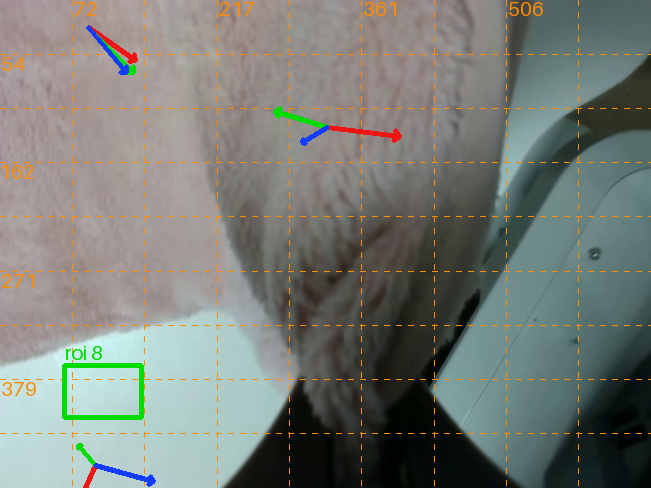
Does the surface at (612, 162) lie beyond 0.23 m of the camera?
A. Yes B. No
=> A
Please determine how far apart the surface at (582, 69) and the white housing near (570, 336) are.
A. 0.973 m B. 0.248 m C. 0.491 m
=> B
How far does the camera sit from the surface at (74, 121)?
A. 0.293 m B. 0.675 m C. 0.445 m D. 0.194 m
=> D
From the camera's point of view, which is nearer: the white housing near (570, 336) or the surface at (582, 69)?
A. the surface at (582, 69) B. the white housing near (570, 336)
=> A
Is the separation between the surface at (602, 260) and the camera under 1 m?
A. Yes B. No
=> A
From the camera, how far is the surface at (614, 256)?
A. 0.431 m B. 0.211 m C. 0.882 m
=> A
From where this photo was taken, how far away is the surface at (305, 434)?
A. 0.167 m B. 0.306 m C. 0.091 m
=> C
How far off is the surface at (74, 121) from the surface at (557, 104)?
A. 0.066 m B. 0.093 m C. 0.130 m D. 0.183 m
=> D
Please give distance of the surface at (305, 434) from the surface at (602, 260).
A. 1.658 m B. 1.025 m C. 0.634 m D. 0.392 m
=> D
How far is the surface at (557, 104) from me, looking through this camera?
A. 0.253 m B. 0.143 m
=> A
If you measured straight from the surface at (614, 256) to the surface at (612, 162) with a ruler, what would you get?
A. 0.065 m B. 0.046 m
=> A
